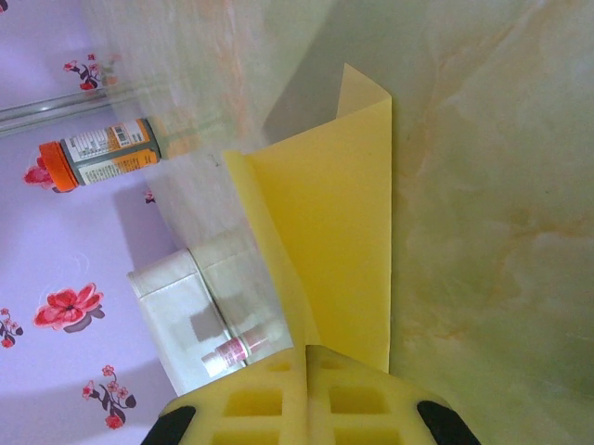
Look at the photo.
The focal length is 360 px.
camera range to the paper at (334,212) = 11 centimetres
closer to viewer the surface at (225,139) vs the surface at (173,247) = the surface at (225,139)
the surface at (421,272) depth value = 10 centimetres
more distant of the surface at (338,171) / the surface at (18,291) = the surface at (18,291)
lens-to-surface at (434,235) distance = 9 centimetres
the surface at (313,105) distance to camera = 11 centimetres
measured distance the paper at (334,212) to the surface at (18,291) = 78 centimetres
